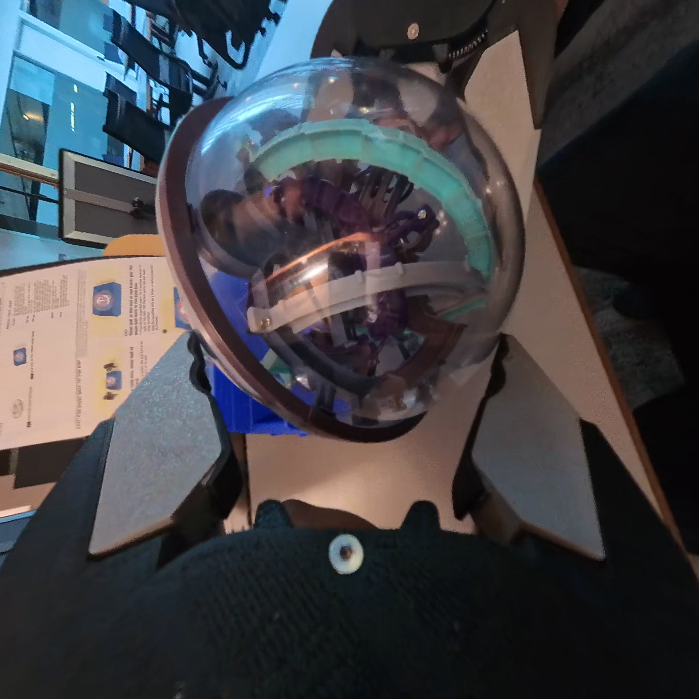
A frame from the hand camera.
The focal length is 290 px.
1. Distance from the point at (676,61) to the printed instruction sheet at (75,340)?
80.8 cm
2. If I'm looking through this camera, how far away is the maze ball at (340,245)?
9.9 cm
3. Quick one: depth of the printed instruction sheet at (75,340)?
45.8 cm
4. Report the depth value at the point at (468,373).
11.9 cm
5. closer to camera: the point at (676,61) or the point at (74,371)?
The point at (676,61)
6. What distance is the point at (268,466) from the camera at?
51.7 cm
